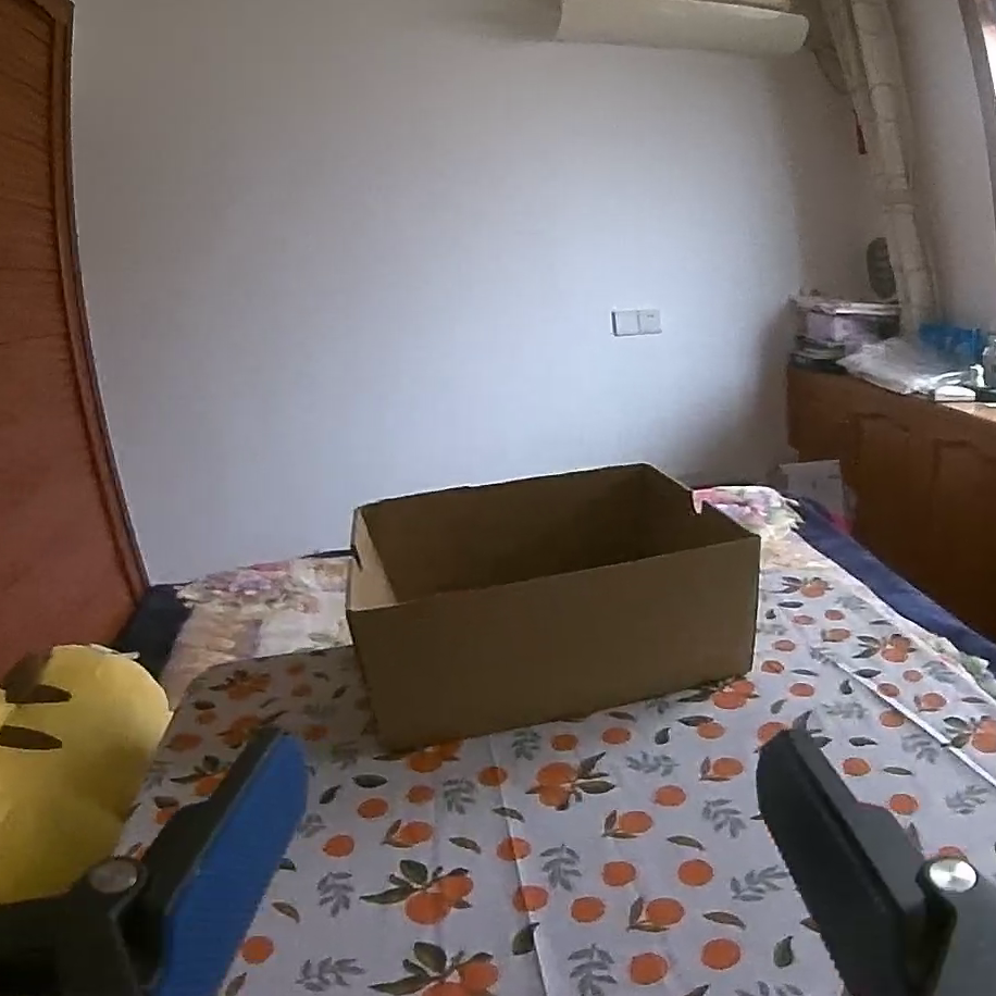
Q: the box near (507, 605) how wide
Answer in centimetres.
A: Approximately 30cm.
Q: Work out whether the soft printed cotton-looking sheet near (543, 929) or the yellow plush toy near (24, 800) is the more distant one.
A: The yellow plush toy.
Q: How far off is the box near (507, 605) from whoever took this picture (centimetres)?
A: Approximately 45cm.
